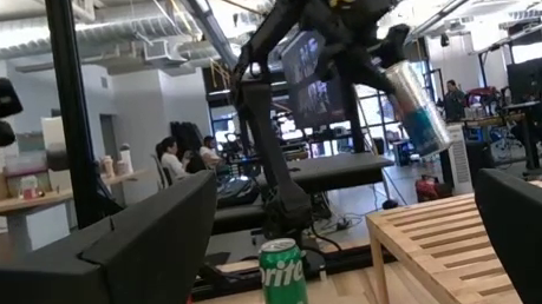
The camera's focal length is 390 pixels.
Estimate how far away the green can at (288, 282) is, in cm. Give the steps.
Actual size ≈ 6.1 cm
Opposite edges: (263, 287), (304, 280)
Size in pixels = sqrt((304 - 263)^2 + (287 - 280)^2) = 42 px
Distance = focal length * actual size / size in pixels = 390 * 6.1 / 42 = 56.6 cm
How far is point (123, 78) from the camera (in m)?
5.293
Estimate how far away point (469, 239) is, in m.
0.361
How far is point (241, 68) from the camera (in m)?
0.777
